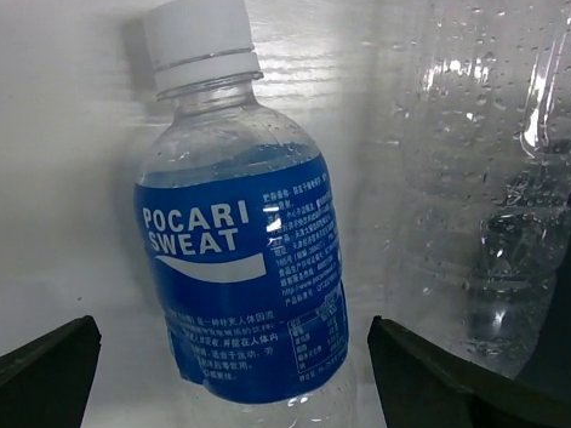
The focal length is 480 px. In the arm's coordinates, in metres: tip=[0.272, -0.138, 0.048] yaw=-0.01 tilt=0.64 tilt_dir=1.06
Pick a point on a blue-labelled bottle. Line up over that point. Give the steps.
Blue-labelled bottle: at (249, 292)
Where the gripper would land: (231, 327)
Offset right in the image ≈ 0.001 m
Offset up in the image ≈ 0.017 m
Image right, in the arm's axes = (cos(yaw), sin(yaw)) = (cos(-0.01), sin(-0.01)) = (1.000, -0.010)
Image up, in the arm's axes = (-sin(yaw), cos(yaw)) = (0.010, 1.000)
Move = offset right * image right + offset up * image up = 0.001 * (1.000, -0.010) + 0.017 * (0.010, 1.000) = (0.001, 0.017) m
New position = tip + move = (0.272, -0.138) + (0.001, 0.017) = (0.273, -0.121) m
Distance to move = sqrt(0.001^2 + 0.017^2) = 0.017 m
Lined up to begin with (within 0.02 m)? 0.017 < 0.02, so yes
